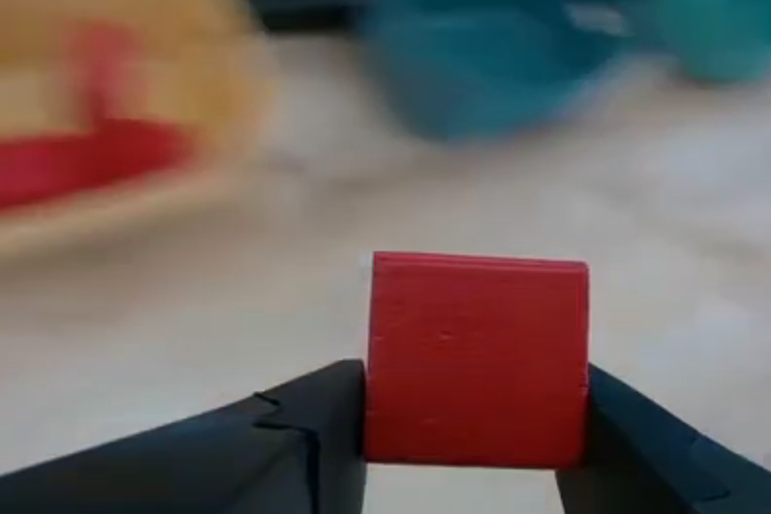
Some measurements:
the red block @ x=477, y=343 distance from viewpoint = 8.6 cm
the red block @ x=477, y=343 width (real) = 3.0 cm
